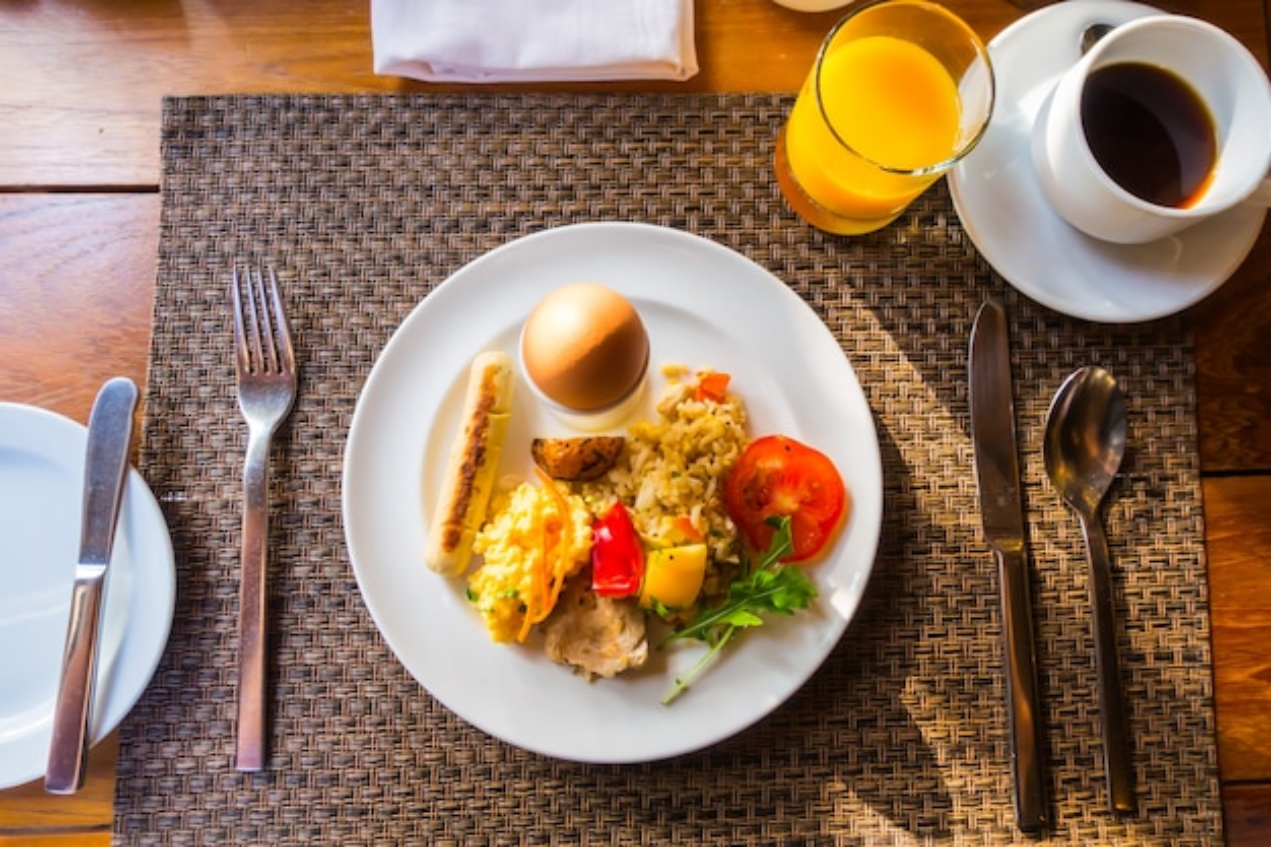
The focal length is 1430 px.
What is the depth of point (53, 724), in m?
0.626
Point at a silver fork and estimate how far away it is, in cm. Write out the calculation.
Position in the image: (264, 419)
Edges: (248, 768), (269, 269)
Size in the image = √((269 - 248)² + (768 - 269)²) = 499 px
Real size ≈ 23.3 cm
Depth = focal length · real size / size in the image = 1430 · 23.3 / 499 = 66.8 cm
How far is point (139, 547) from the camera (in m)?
0.641
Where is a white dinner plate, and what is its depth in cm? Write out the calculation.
Position in the image: (681, 330)
Edges: (474, 724), (725, 248)
Size in the image = √((725 - 474)² + (724 - 248)²) = 538 px
Real size ≈ 24.2 cm
Depth = focal length · real size / size in the image = 1430 · 24.2 / 538 = 64.3 cm
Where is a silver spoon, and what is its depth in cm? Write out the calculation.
Position in the image: (1085, 490)
Edges: (1081, 368), (1121, 811)
Size in the image = √((1121 - 1081)² + (811 - 368)²) = 445 px
Real size ≈ 20.6 cm
Depth = focal length · real size / size in the image = 1430 · 20.6 / 445 = 66.2 cm
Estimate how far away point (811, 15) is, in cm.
69.3
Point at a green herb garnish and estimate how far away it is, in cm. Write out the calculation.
Position in the image: (746, 604)
Edges: (662, 697), (792, 549)
Size in the image = √((792 - 662)² + (697 - 549)²) = 197 px
Real size ≈ 8.5 cm
Depth = focal length · real size / size in the image = 1430 · 8.5 / 197 = 61.7 cm
